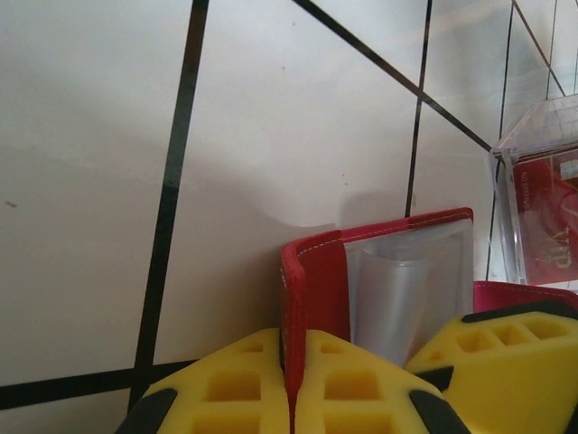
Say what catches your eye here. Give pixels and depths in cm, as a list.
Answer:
- red card [551,226]: 21.4 cm

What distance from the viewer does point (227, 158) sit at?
0.09 m

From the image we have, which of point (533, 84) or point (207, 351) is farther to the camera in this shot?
point (533, 84)

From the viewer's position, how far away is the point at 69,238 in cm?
6.4

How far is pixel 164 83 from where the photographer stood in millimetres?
75

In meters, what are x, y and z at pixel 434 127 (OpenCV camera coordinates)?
(0.065, -0.041, 0.158)

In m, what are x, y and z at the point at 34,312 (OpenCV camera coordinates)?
(-0.044, 0.016, 0.061)

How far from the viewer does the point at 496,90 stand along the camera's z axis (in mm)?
208

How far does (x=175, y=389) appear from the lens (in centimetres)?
6.3

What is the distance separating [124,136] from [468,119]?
0.17 metres

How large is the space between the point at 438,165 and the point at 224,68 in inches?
4.48

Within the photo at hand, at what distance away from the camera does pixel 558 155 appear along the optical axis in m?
0.20

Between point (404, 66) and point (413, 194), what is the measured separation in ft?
0.17

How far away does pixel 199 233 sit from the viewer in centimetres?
8.2

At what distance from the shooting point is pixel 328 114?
0.361ft

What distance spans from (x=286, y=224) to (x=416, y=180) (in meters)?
0.07

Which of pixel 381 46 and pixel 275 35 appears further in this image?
pixel 381 46

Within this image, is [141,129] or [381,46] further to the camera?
[381,46]
